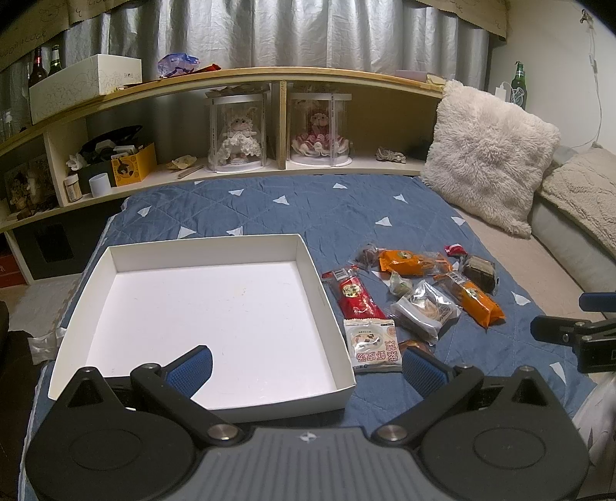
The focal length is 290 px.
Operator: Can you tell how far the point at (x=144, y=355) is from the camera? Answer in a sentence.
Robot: From where the picture was taken, the point at (x=144, y=355) is about 0.299 m away.
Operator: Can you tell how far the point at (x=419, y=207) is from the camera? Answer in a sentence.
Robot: From where the picture was taken, the point at (x=419, y=207) is about 0.633 m away.
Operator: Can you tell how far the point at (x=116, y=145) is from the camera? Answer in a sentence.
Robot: From where the picture was taken, the point at (x=116, y=145) is about 0.680 m away.
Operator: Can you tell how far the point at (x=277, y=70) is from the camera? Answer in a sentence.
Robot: From where the picture was taken, the point at (x=277, y=70) is about 0.551 m away.
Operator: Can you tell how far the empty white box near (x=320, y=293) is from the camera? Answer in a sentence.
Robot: From where the picture was taken, the empty white box near (x=320, y=293) is about 0.358 m away.
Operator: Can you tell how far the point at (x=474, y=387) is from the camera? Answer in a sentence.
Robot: From where the picture was taken, the point at (x=474, y=387) is about 0.077 m away.
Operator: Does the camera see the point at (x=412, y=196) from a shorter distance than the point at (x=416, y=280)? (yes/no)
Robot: No
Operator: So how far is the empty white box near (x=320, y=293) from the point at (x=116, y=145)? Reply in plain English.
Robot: Straight-line distance, the empty white box near (x=320, y=293) to the point at (x=116, y=145): 0.821 m.
